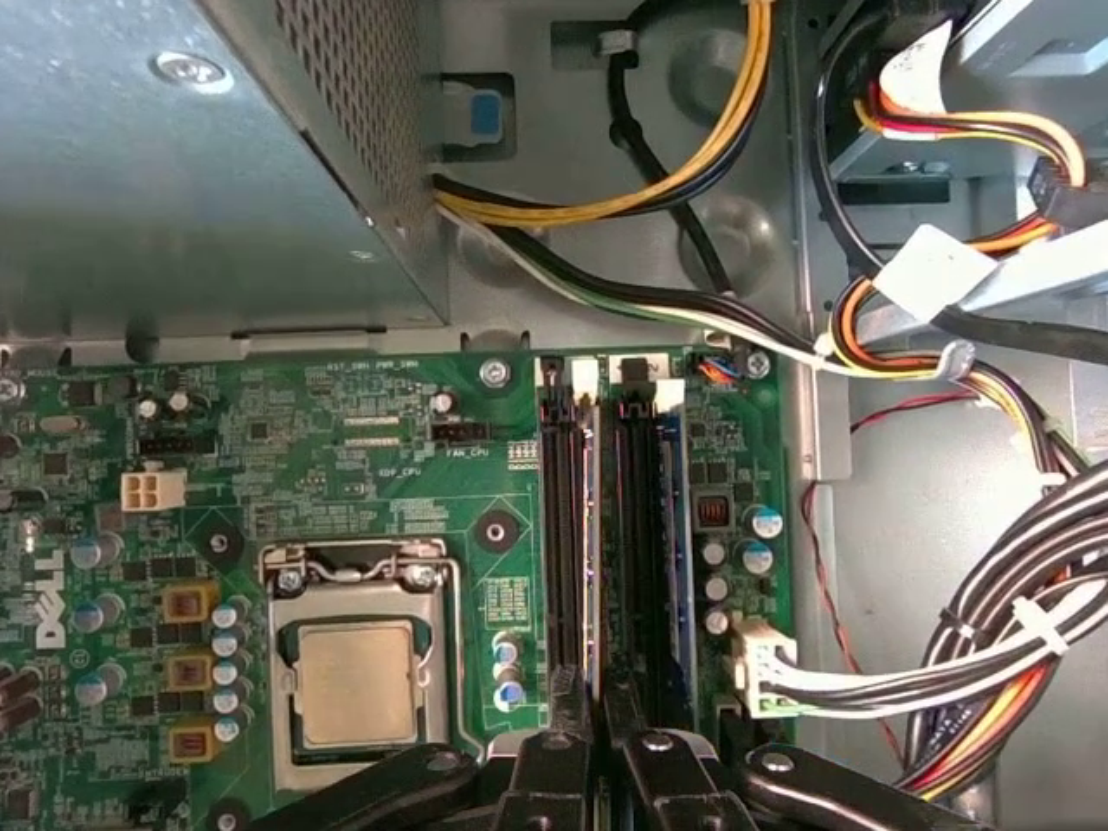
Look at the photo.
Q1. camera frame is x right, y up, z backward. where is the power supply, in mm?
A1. (-42, 31, -83)

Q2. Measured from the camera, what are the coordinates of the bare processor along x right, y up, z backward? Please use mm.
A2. (-52, -68, -181)

